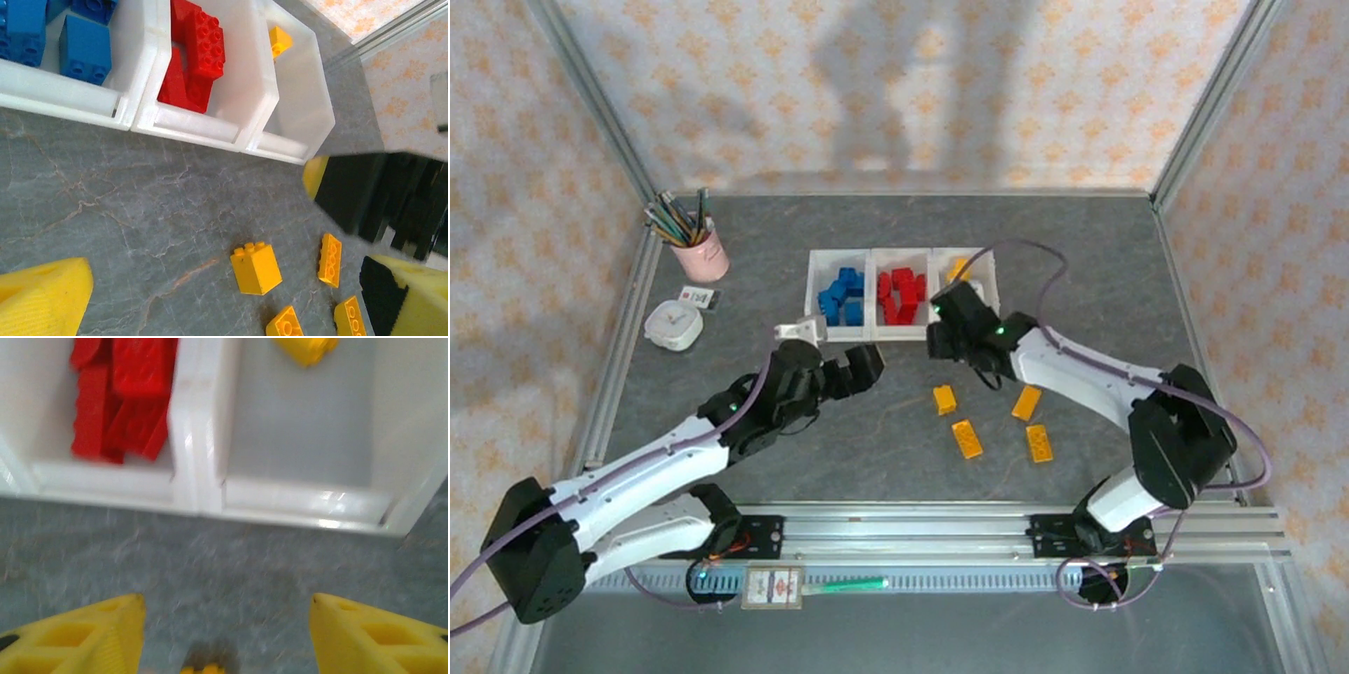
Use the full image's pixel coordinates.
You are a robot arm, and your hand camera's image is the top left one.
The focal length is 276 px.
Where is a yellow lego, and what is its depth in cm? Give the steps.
Position in the image: (280, 40)
Edge pixels: (278, 27), (283, 52)
Apparent size = √((283 − 278)² + (52 − 27)²) = 25 px
Real size ≈ 3.3 cm
Distance from the camera = focal length × real size ÷ apparent size = 276 × 3.3 ÷ 25 = 36.4 cm
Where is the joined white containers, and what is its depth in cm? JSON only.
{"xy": [189, 126], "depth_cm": 24.3}
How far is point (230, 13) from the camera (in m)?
0.315
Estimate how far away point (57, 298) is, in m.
0.078
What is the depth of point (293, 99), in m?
0.387
